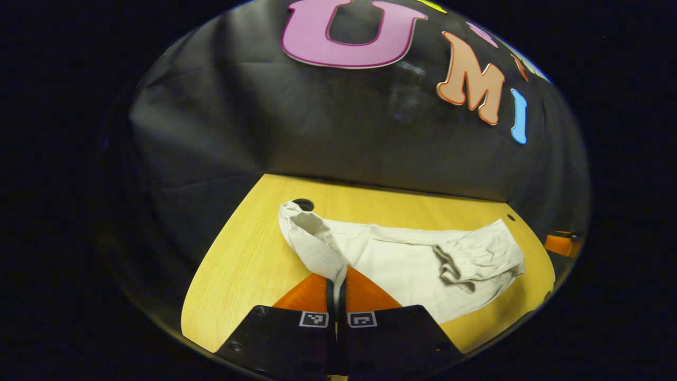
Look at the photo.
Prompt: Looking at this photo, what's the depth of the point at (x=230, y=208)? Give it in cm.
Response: around 45.2 cm

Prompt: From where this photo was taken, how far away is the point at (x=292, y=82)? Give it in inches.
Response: around 11.3 in

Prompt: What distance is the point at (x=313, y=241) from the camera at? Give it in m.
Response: around 0.159 m

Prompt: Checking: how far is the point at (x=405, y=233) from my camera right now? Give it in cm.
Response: around 31.2 cm

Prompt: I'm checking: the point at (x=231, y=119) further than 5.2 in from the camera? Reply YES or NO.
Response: YES

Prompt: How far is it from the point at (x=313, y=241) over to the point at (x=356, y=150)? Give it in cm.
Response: around 31.7 cm

